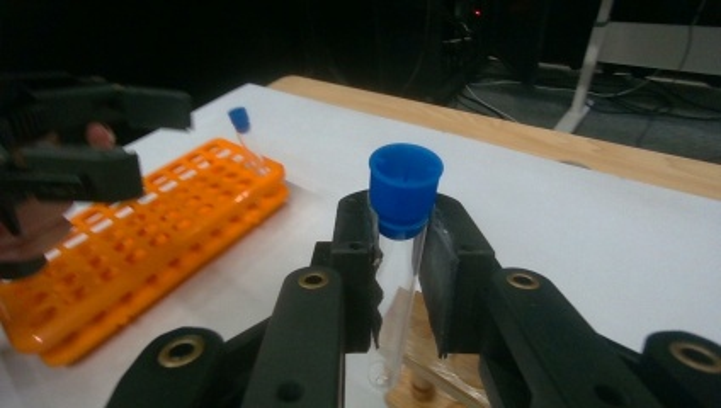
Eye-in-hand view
**What is the true 3D distance from the orange rack seen at (138, 243) to the blue cap seen at (407, 165)?
A) 7 in
B) 12 in**
B

**nearer the camera? the blue cap seen at (407, 165) or the orange rack
A) the orange rack
B) the blue cap**
B

**Let me know whether the blue cap seen at (407, 165) exceeds 1 in in width.
A) No
B) Yes**
A

